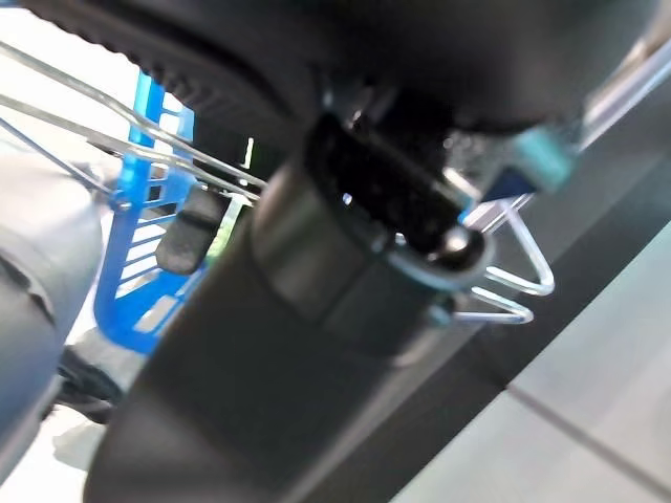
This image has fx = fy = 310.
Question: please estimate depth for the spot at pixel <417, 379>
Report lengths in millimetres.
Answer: 509

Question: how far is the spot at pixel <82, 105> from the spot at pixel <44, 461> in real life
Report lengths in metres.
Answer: 0.521

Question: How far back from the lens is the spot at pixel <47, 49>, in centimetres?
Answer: 39.4

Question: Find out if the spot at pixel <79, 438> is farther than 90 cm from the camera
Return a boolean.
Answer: false

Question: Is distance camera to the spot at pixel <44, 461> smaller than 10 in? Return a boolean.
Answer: false

